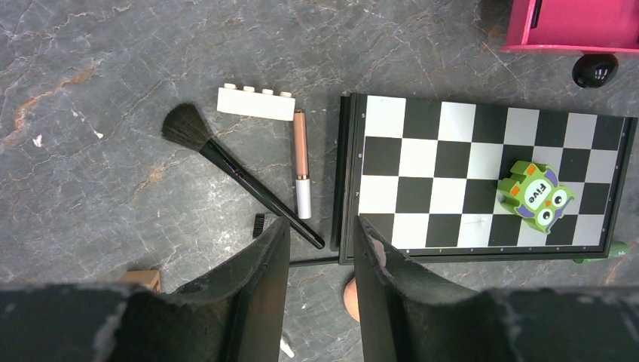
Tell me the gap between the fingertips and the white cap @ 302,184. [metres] 0.165 metres
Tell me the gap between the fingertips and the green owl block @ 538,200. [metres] 0.267 metres
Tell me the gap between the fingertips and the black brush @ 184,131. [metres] 0.189 metres
